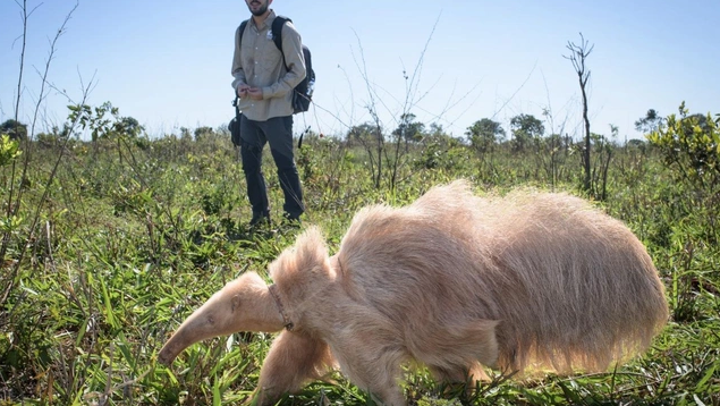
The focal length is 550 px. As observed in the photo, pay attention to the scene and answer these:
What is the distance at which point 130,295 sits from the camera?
148 inches

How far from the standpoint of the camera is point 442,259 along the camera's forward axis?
240cm

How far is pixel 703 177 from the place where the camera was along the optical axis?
6.03 metres

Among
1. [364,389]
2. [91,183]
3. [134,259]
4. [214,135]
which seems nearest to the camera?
[364,389]

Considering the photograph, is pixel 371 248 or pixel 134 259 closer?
pixel 371 248

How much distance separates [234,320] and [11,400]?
1114mm

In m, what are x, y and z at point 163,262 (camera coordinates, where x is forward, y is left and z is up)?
(4.40, 1.58, -0.48)

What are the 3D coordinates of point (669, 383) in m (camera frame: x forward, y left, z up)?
(2.75, -1.54, -0.90)

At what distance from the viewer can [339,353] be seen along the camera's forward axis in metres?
2.31

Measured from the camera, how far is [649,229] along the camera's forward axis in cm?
501

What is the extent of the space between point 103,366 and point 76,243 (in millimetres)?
2241

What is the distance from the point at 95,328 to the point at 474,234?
215cm

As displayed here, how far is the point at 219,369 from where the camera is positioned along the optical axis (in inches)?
115

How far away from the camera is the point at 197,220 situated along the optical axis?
225 inches

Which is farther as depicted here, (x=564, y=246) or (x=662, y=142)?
(x=662, y=142)

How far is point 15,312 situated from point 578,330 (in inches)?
123

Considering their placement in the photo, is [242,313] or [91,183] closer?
[242,313]

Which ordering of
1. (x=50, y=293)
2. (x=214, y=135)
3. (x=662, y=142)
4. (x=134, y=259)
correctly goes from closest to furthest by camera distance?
1. (x=50, y=293)
2. (x=134, y=259)
3. (x=662, y=142)
4. (x=214, y=135)

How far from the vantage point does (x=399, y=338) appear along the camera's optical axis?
2.35m

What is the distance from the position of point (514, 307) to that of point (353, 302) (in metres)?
0.72

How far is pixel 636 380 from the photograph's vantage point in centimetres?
283

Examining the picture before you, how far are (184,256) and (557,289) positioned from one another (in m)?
3.28

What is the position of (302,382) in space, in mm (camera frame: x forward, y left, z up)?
(2758, 292, -906)
